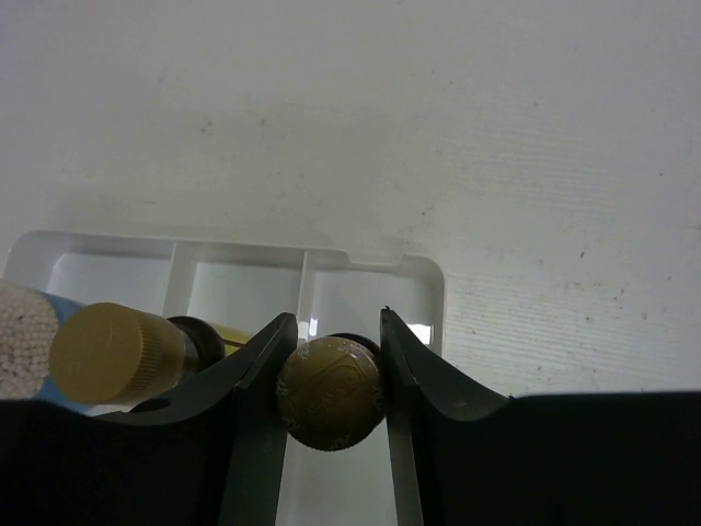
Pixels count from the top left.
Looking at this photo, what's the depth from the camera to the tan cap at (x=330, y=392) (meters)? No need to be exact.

0.11 meters.

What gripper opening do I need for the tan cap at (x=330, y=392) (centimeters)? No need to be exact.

3 centimeters.

